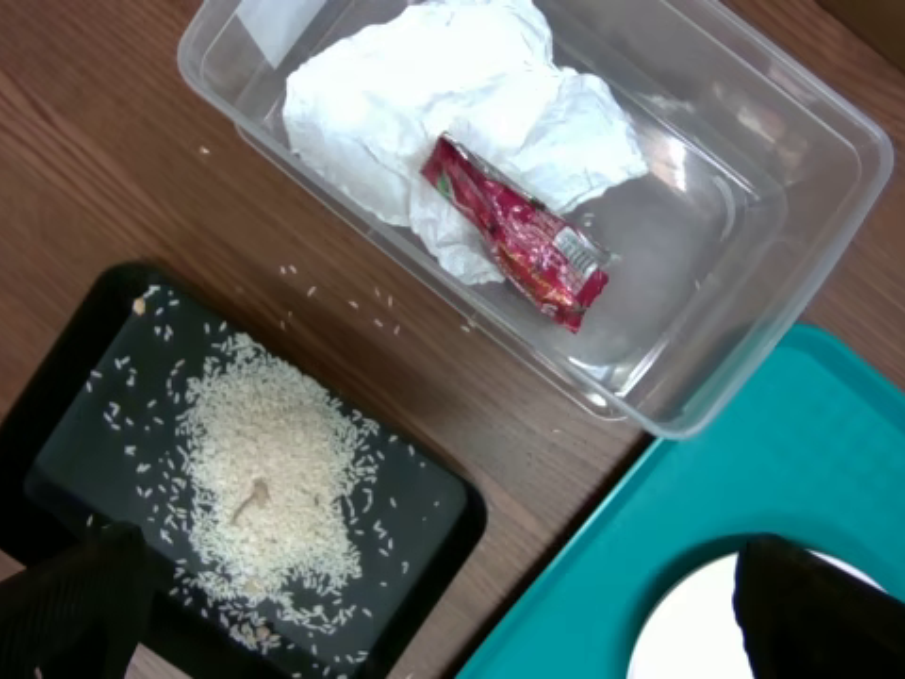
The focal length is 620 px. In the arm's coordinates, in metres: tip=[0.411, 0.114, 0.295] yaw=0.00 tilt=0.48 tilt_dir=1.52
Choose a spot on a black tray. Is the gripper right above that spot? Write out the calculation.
Black tray: pixel (53, 480)
Going straight down, the gripper lands at: (433, 405)
Offset right in the picture ≈ -0.244 m
Offset up in the picture ≈ -0.052 m
Picture right, in the arm's axes = (cos(yaw), sin(yaw)) = (cos(0.00), sin(0.00)) = (1.000, 0.000)
Picture up, in the arm's axes = (-sin(yaw), cos(yaw)) = (0.000, 1.000)
Move = offset right · picture right + offset up · picture up = -0.244 · (1.000, 0.000) + (-0.052) · (0.000, 1.000) = (-0.244, -0.052) m
New position = tip + move = (0.411, 0.114) + (-0.244, -0.052) = (0.167, 0.062) m
Distance to move = √((-0.244)² + (-0.052)²) = 0.249 m
Lined up (within 0.02 m)? 0.249 ≥ 0.02, so no
